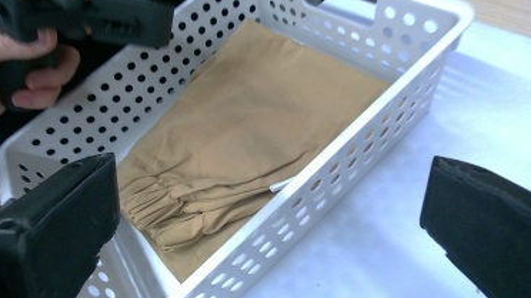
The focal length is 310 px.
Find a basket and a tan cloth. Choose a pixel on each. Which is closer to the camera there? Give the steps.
Basket: pixel (397, 42), depth ≈ 22.0 cm
Tan cloth: pixel (273, 99), depth ≈ 27.3 cm
Comparison: 22.0 < 27.3
Answer: basket
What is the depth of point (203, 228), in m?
0.22
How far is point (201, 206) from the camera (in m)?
0.22
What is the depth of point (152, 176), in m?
0.25
